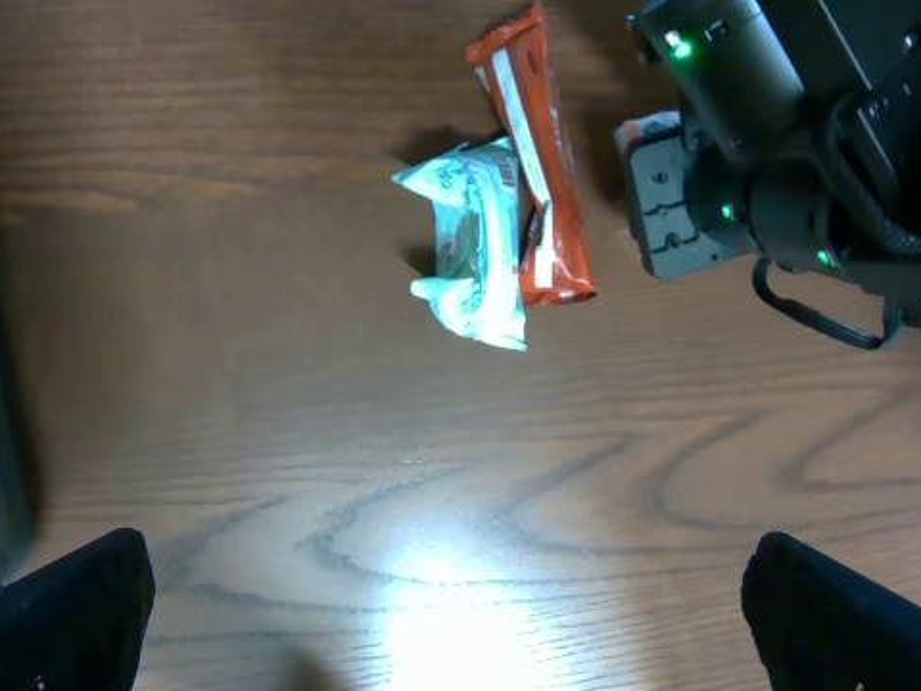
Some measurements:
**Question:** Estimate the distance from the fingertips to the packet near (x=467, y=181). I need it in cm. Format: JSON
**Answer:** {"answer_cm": 27.1}

